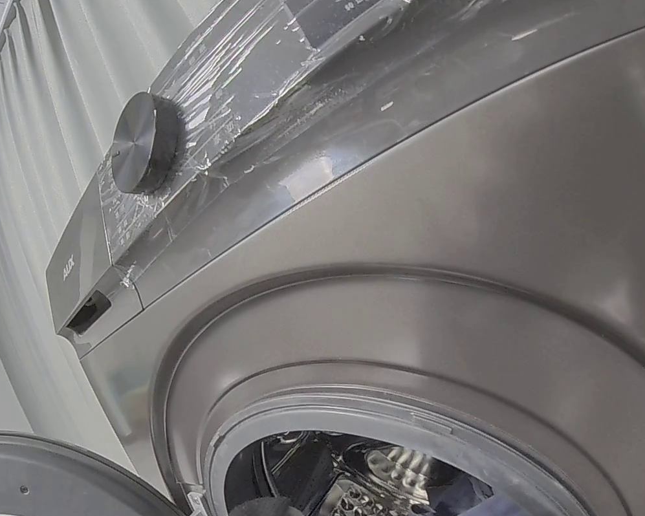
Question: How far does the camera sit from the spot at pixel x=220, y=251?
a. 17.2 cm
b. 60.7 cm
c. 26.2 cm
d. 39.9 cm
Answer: a

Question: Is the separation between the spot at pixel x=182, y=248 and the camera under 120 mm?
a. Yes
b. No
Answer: b

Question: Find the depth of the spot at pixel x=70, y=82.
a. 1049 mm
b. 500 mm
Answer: a

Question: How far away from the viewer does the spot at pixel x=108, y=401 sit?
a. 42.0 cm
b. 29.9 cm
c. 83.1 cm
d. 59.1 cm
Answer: b

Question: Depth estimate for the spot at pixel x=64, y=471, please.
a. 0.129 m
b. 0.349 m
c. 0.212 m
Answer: c

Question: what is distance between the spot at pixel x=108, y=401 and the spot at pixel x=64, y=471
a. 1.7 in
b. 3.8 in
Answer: b

